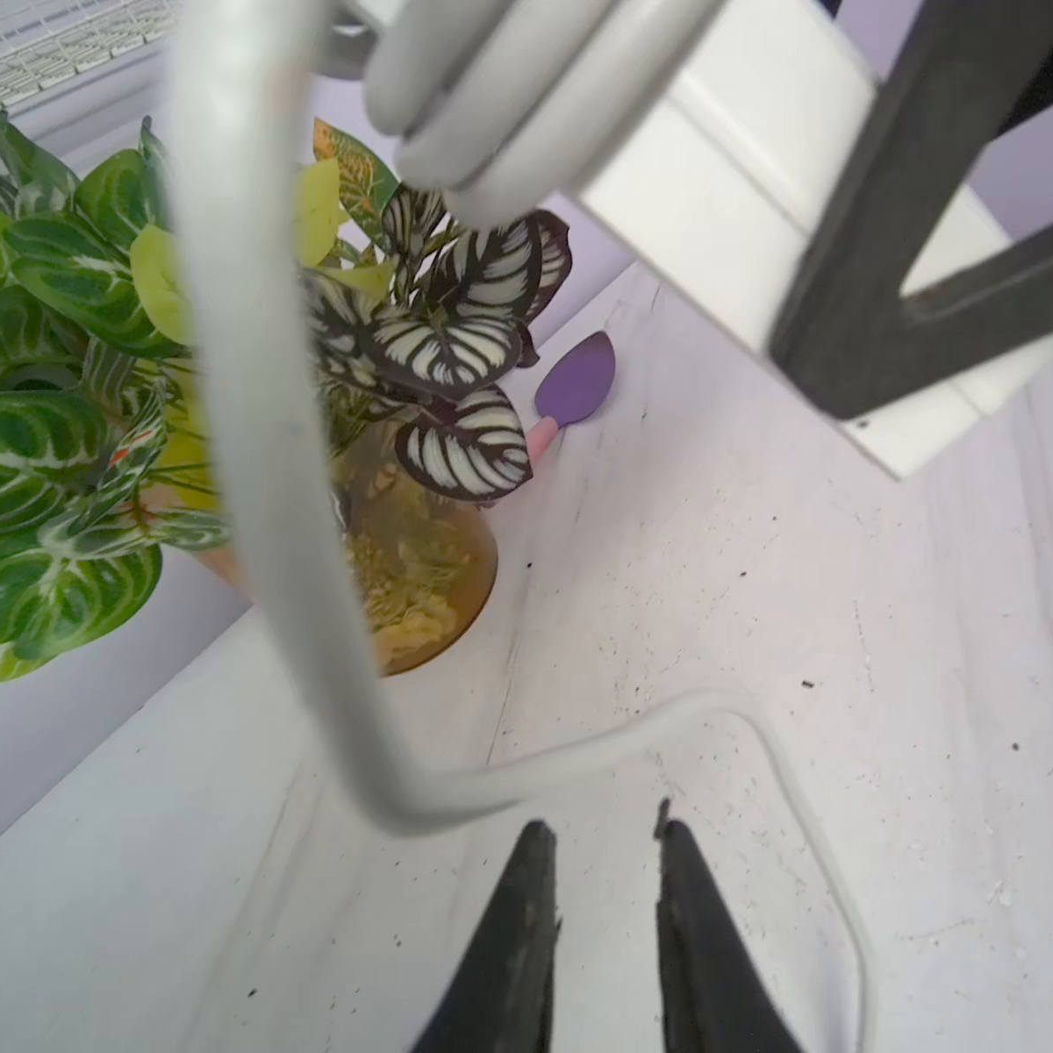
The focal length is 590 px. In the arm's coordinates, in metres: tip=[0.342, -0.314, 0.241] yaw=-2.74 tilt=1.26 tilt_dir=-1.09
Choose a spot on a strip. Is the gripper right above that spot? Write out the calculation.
Strip: pixel (714, 183)
Where the gripper would land: (741, 1033)
Error right in the image ≈ 0.031 m (measured in the arm's xy plane; from this camera angle, the point appears left of the landing spot)
Error up in the image ≈ 0.042 m
Image right, in the arm's axes = (cos(yaw), sin(yaw)) = (cos(-2.74), sin(-2.74)) = (-0.920, -0.391)
Image up, in the arm's axes = (-sin(yaw), cos(yaw)) = (0.391, -0.920)
Move = error right × image right + error up × image up = 0.031 × (-0.920, -0.391) + 0.042 × (0.391, -0.920) = (-0.012, -0.051) m
Goal = tip + move = (0.342, -0.314) + (-0.012, -0.051) = (0.330, -0.365) m
Distance to move = √((-0.012)² + (-0.051)²) = 0.052 m
Lined up (within 0.02 m)? 0.052 ≥ 0.02, so no
